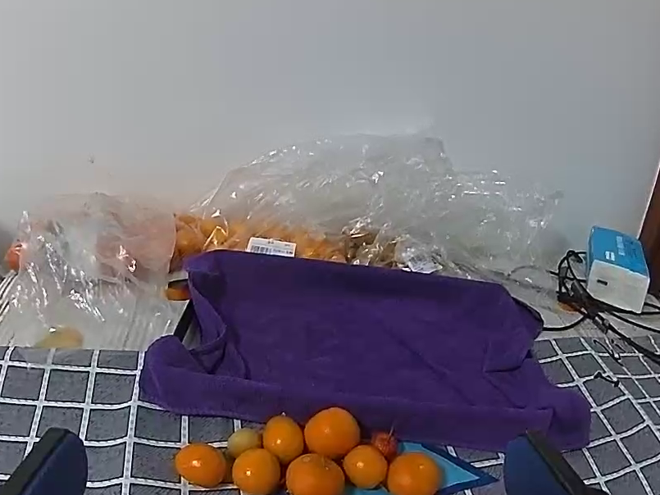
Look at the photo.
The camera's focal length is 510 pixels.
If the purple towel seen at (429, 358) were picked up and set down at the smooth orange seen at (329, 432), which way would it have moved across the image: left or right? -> Left
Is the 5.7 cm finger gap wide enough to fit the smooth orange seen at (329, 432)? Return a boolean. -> True
